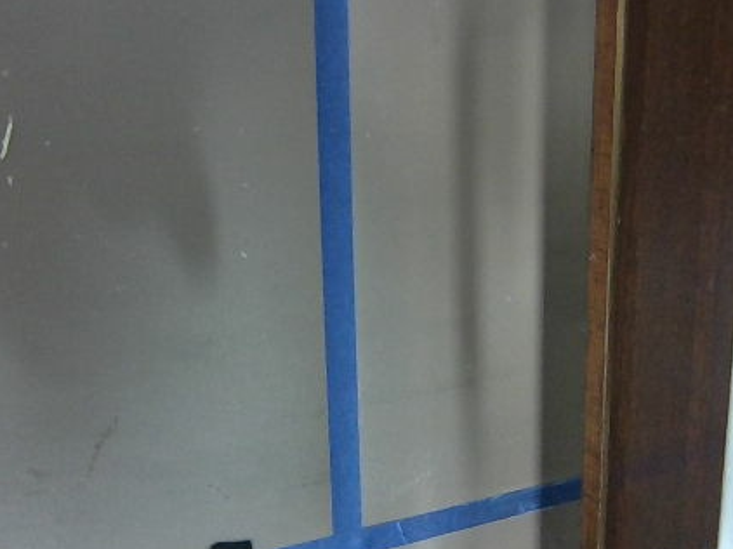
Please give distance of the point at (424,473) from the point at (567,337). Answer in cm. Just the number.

6.9

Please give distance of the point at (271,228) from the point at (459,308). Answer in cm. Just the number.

6.9

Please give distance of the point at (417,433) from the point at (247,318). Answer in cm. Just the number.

7.1

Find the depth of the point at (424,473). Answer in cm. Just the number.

27.3

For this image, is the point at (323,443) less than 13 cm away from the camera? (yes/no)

No.

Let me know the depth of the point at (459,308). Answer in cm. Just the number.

26.5

